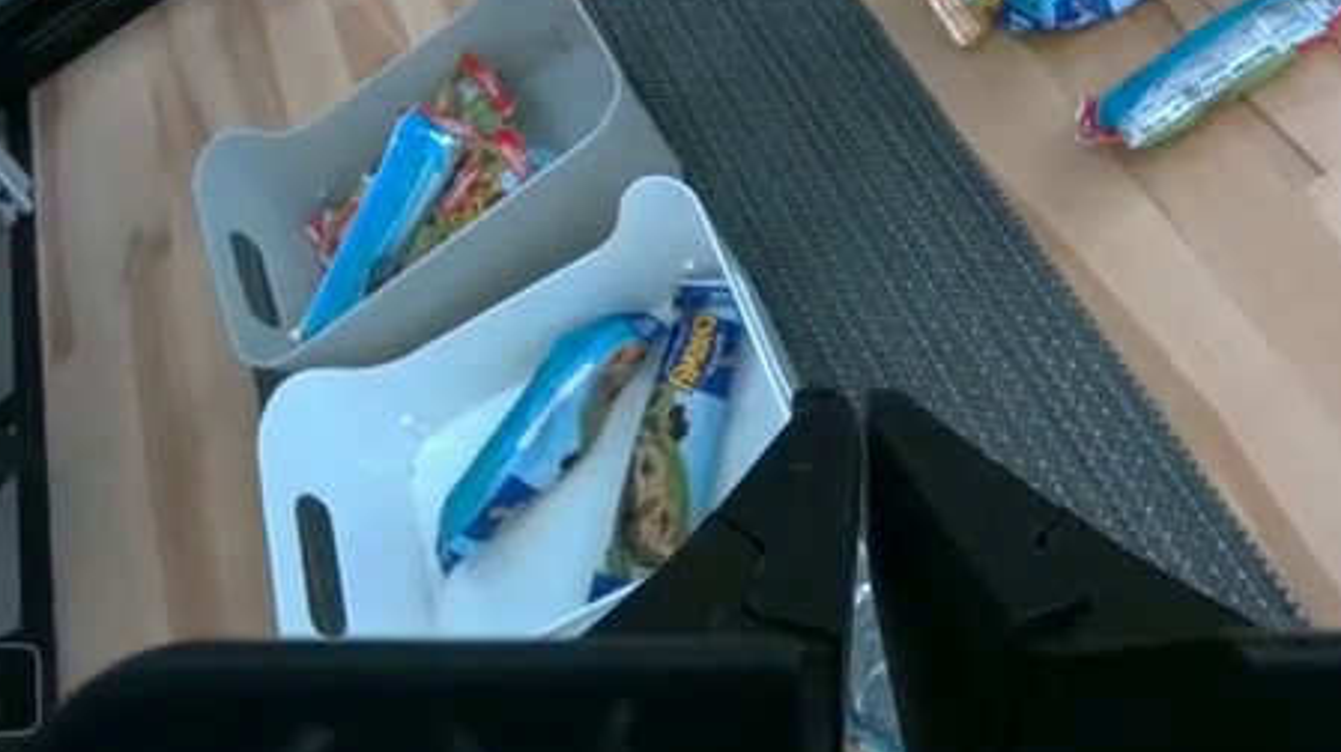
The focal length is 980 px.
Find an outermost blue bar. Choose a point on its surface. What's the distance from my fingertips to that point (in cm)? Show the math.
Where the fingertips would meet: pixel (877, 441), depth ≈ 10.9 cm
Outermost blue bar: pixel (1237, 52), depth ≈ 36.5 cm
Ahead = object depth − fingertip depth = 36.5 − 10.9 = 25.6 cm
Right of the fingertips ≈ 16.1 cm
Down from the fingertips ≈ -10.2 cm
Straight-line distance = √(ahead² + right² + down²) = √(25.6² + 16.1² + (-10.2)²) = 31.9 cm
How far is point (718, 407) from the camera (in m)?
0.381
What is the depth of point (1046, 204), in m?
0.391
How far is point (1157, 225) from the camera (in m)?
0.373
